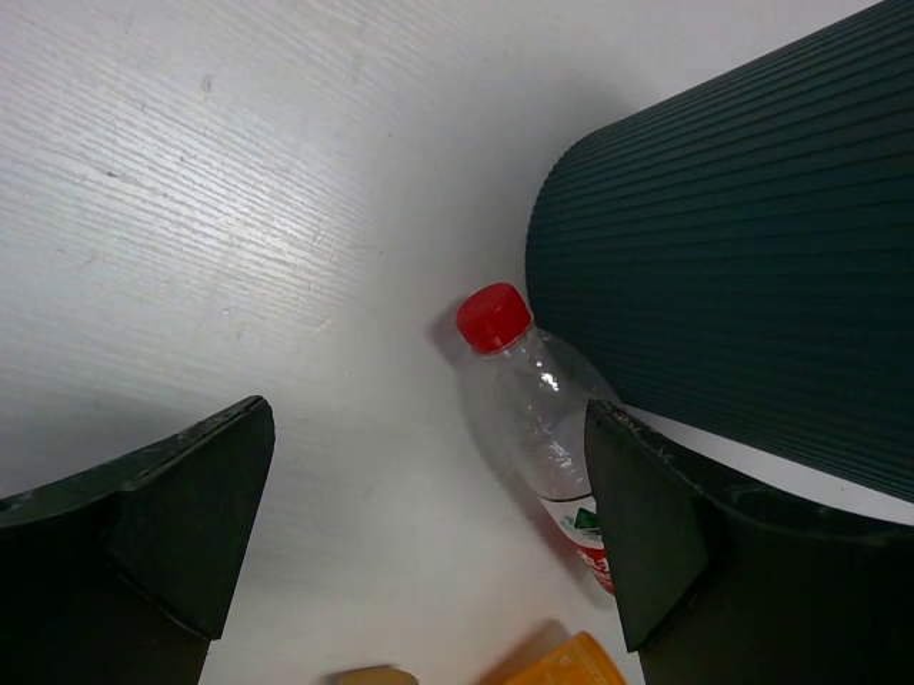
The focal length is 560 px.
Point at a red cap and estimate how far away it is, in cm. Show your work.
Location: (493, 317)
Edges: (464, 337), (521, 299)
Size in pixels = √((521 - 464)² + (337 - 299)²) = 69 px
Real size ≈ 3.1 cm
Depth = focal length × real size / size in pixels = 560 × 3.1 / 69 = 25.2 cm
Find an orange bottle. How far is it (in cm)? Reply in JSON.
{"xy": [579, 662], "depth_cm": 29.1}
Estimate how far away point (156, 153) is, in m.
0.212
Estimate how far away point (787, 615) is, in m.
0.061
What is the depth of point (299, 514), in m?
0.253
